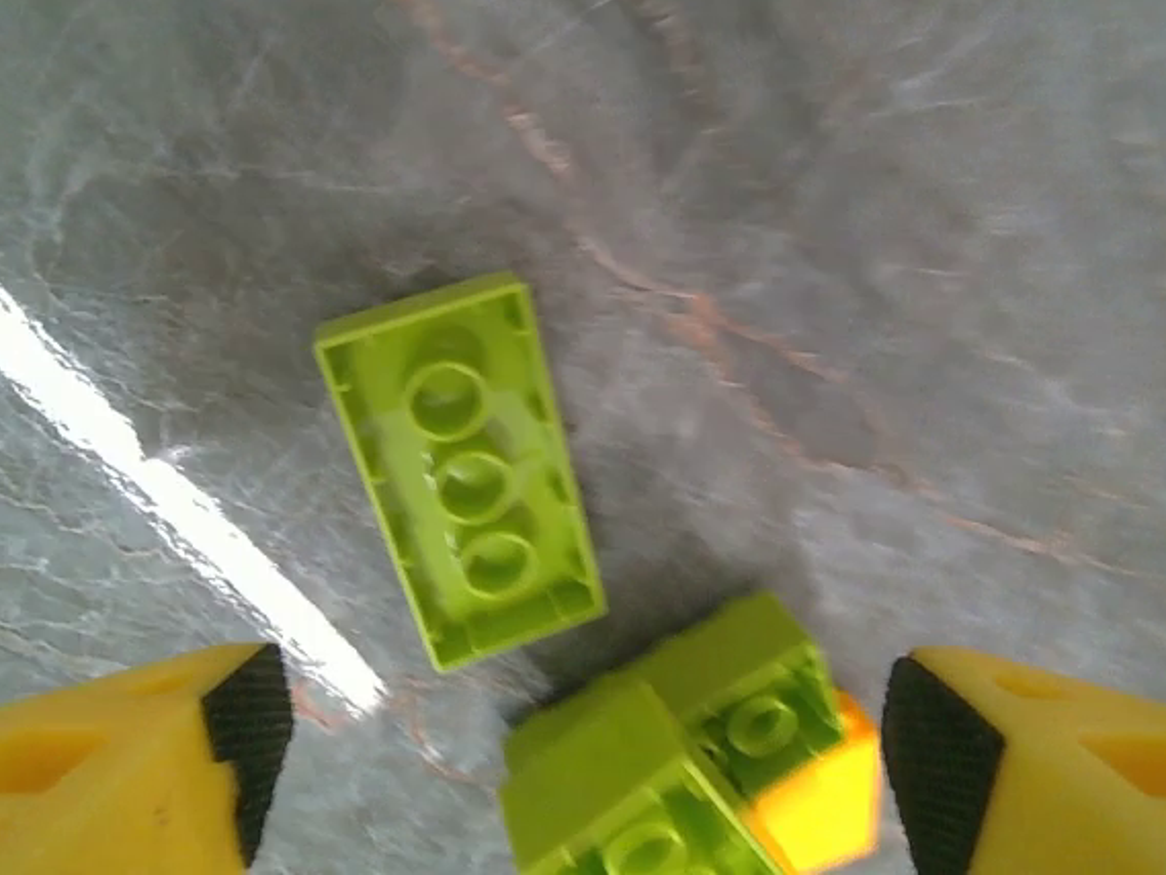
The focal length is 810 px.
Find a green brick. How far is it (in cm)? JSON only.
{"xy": [623, 798], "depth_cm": 12.3}
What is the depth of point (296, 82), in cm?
11.4
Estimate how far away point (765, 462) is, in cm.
16.3
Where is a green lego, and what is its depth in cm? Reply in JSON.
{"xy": [437, 382], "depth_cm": 12.4}
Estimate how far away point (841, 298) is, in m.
0.155
